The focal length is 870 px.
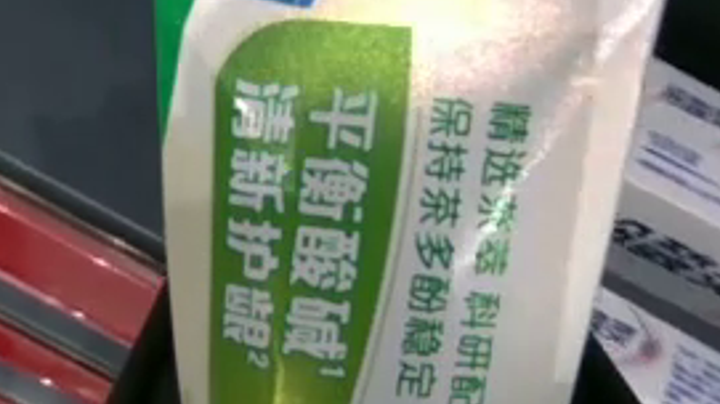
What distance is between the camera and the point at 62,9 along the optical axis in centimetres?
29.4

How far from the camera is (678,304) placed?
12.48 inches

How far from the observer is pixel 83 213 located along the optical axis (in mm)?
273

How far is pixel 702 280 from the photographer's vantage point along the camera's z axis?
0.978ft

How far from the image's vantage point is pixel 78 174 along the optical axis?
27.5cm

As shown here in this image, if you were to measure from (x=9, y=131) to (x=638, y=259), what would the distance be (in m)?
0.210

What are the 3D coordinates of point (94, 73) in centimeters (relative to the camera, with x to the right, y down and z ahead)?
(-8.8, -4.2, 28.9)

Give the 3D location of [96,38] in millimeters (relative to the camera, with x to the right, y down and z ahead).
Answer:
(-88, -54, 293)

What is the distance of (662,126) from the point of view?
0.892 ft

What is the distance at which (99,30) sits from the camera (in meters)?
0.295

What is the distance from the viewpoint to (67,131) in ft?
0.914
